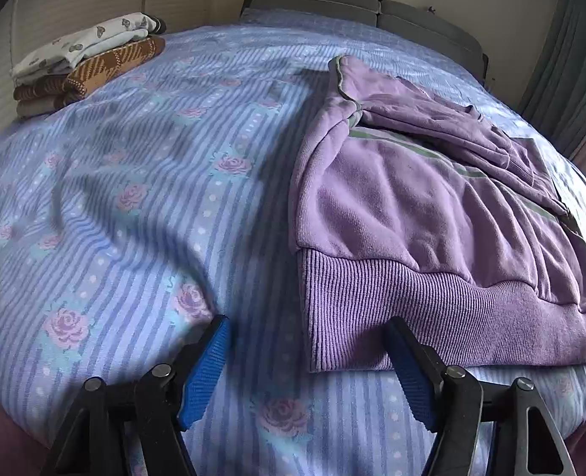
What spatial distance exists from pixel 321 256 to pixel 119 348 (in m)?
0.096

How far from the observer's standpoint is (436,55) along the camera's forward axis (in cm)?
113.0

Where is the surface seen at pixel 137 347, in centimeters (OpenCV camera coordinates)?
(-6.2, 4.2, 8.3)

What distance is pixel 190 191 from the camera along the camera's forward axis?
0.134 meters

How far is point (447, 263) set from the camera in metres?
0.128

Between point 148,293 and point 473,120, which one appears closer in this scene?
point 148,293

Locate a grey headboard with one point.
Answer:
[354, 2]

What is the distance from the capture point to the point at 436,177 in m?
0.176

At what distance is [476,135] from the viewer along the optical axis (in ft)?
0.673

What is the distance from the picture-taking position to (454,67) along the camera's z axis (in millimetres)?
1089

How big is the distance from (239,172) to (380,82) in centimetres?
23.9

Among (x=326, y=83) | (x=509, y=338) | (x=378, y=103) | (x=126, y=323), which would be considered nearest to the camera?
(x=126, y=323)

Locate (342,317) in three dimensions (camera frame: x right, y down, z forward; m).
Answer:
(0.020, 0.033, 0.105)

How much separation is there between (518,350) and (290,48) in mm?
461

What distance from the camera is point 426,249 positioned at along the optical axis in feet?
0.438

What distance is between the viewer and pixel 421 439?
81 mm

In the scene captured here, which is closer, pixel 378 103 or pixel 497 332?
pixel 497 332

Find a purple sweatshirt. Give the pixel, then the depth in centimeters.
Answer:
(418, 218), 14.9 centimeters

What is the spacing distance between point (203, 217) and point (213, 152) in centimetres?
5.2
